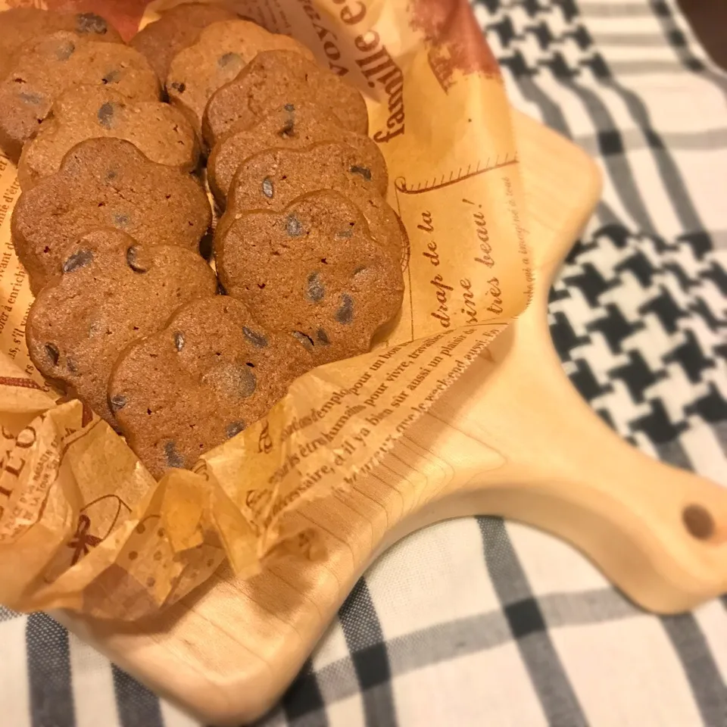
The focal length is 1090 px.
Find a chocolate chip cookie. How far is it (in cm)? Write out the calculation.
Position in the image: (201, 382)
Edge pixels: (122, 430), (285, 335)
Size in the image = sqrt((285 - 122)^2 + (430 - 335)^2) = 189 px
Physical size: about 5.5 cm
Depth = focal length * physical size / size in the image = 1090 * 5.5 / 189 = 31.7 cm
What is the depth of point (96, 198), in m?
0.33
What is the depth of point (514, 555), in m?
0.37
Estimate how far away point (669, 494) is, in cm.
34.3
